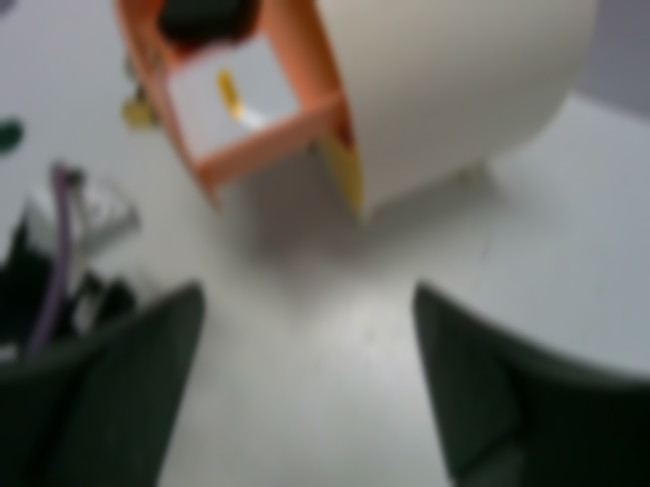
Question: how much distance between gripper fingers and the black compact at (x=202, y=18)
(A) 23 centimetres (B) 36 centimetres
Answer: (A)

